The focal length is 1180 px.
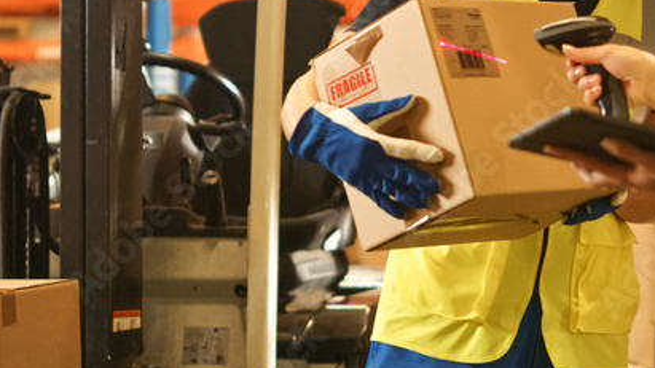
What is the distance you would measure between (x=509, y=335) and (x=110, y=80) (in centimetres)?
116

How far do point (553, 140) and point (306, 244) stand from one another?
237 cm

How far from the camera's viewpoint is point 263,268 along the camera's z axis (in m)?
2.84

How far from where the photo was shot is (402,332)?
2.26m

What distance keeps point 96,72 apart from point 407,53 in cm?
109

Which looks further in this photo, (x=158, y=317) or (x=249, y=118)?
(x=249, y=118)

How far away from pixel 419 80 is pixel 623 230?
635 millimetres

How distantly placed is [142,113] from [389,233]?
4.60 feet

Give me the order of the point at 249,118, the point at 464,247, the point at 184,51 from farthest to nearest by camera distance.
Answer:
the point at 184,51, the point at 249,118, the point at 464,247

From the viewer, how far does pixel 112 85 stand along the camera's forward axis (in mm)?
2778

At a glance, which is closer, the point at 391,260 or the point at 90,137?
the point at 391,260

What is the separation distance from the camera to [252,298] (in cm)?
285

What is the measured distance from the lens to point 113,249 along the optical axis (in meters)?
2.80

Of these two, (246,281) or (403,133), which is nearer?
(403,133)

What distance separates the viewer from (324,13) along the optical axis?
371cm

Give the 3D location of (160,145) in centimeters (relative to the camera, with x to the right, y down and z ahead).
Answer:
(-48, -11, 338)

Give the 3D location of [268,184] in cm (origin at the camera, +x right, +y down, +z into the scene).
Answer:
(-14, 0, 284)

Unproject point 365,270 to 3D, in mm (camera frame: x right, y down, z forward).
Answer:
(159, 358, 4958)

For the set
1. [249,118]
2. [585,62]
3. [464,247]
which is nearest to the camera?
[585,62]

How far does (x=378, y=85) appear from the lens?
2.00m

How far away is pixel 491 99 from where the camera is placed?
1890mm

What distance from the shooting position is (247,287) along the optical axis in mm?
2972

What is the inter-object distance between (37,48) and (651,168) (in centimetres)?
877
